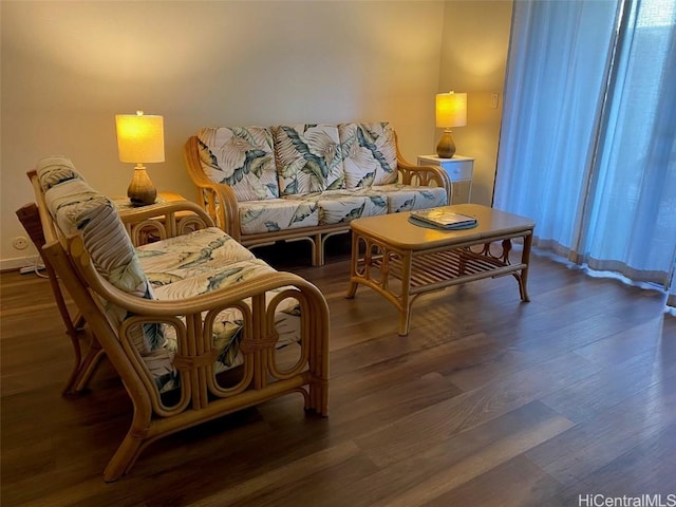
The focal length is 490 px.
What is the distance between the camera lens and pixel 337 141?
3936 mm

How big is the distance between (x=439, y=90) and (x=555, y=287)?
7.81 ft

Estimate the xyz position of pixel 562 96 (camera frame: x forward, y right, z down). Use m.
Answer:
(3.52, 1.60, -1.12)

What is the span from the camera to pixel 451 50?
447 cm

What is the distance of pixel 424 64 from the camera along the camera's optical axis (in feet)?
14.9

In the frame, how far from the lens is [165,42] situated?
3.38 meters

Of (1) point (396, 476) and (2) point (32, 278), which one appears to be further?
(2) point (32, 278)

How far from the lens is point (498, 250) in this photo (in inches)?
151

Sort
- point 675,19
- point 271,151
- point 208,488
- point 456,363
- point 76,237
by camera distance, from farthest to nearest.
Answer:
point 271,151, point 675,19, point 456,363, point 208,488, point 76,237

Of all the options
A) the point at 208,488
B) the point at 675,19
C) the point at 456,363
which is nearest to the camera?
the point at 208,488

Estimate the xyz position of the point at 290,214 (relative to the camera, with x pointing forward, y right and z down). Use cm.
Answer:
(326, -31, -25)

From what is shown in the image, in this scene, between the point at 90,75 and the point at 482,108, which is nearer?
the point at 90,75

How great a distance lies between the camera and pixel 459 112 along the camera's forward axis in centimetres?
404

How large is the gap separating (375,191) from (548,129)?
53.4 inches

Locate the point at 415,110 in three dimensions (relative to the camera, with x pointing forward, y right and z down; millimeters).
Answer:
(4625, 729, -1344)

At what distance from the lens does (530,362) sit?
224 centimetres

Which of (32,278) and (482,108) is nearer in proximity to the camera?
(32,278)

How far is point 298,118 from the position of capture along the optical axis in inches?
159

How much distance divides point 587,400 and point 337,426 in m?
1.02

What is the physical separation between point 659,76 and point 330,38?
2333 millimetres

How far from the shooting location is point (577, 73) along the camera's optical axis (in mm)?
3389

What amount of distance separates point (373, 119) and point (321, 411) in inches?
124

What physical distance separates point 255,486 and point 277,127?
2797 millimetres
